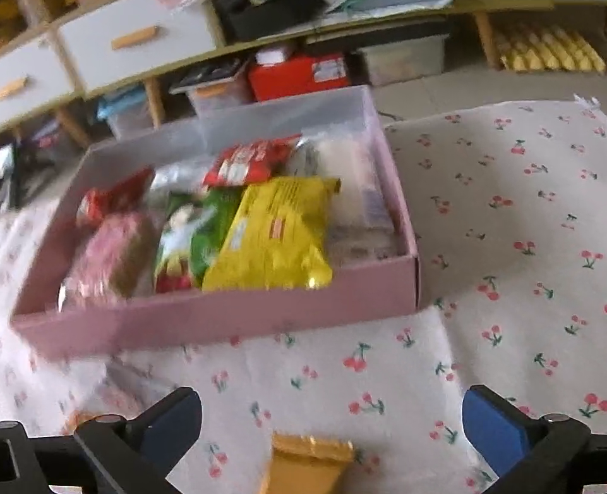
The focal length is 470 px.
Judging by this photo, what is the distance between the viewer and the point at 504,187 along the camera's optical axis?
0.991 feet

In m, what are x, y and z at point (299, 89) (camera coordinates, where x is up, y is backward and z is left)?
(0.366, -1.058, 0.012)

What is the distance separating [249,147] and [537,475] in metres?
0.275

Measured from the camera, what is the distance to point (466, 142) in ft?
1.137

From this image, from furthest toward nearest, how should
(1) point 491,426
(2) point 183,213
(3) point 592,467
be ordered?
(2) point 183,213
(1) point 491,426
(3) point 592,467

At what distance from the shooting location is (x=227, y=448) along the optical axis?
21.5cm

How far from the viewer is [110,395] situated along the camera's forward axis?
0.237 m

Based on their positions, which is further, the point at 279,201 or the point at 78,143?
the point at 78,143

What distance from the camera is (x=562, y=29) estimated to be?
3.544ft

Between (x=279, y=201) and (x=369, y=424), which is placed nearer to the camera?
(x=369, y=424)

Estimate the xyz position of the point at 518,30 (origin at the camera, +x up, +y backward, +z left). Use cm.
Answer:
(59.3, -108.0, -56.5)

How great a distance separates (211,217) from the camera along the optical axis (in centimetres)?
26.9

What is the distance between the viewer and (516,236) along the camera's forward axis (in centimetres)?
26.8

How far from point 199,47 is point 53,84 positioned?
39.4cm

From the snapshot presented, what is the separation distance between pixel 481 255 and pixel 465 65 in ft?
3.210

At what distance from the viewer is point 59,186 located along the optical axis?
3.747 feet

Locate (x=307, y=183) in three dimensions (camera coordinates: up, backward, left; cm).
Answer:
(3.6, -26.6, -0.2)

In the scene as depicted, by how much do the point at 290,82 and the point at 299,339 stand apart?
901mm

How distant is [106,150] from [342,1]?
2.417ft

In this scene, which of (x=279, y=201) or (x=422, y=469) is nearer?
(x=422, y=469)

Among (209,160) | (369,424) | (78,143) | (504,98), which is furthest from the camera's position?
(78,143)

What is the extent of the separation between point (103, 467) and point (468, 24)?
125.5 centimetres

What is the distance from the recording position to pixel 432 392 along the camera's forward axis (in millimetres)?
212
